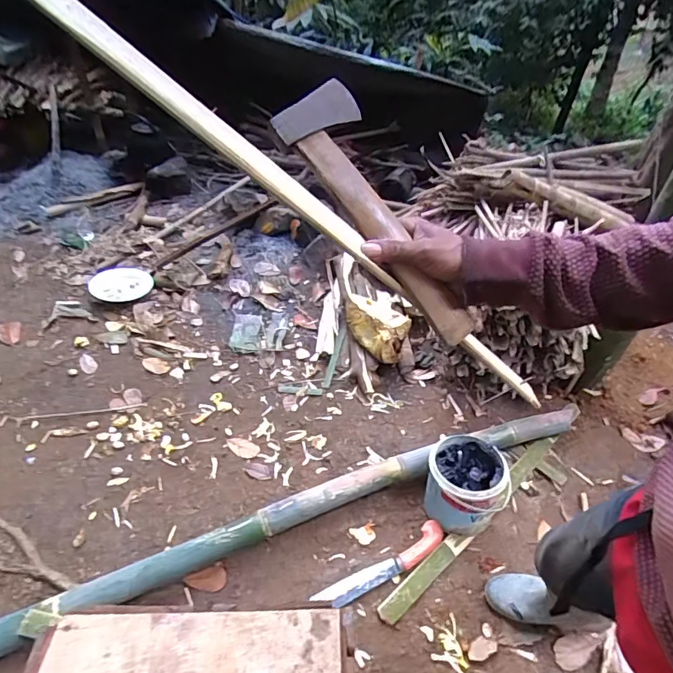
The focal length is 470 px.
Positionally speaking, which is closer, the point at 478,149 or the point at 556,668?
the point at 556,668

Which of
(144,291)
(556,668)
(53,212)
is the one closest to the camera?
(556,668)

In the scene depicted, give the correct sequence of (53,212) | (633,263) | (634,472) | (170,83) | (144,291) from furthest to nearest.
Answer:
(53,212), (144,291), (634,472), (633,263), (170,83)

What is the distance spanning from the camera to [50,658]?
0.507m

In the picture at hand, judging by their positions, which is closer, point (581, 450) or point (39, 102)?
point (581, 450)

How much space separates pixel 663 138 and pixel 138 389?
2.316 meters

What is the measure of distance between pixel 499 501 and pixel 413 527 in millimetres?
236

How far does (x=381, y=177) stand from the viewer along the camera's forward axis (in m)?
2.464

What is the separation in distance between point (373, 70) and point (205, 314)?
1.302m

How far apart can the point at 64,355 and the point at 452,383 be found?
4.239 ft

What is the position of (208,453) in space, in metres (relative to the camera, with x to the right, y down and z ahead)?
(-0.365, 0.335, 1.350)

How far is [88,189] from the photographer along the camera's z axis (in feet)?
7.574

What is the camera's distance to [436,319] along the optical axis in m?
0.439

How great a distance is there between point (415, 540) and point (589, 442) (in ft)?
2.249

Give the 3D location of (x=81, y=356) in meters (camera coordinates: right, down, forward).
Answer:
(-0.836, 0.067, 1.544)

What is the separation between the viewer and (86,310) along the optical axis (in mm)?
1719

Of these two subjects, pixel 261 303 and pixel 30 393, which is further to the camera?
pixel 261 303

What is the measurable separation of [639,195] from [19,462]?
101.33 inches

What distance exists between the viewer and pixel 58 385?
1.470 m

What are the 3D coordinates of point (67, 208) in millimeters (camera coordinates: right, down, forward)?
(-1239, -590, 2172)

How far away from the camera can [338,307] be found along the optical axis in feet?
5.761

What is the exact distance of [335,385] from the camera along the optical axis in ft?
5.077

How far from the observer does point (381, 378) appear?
157.7 cm
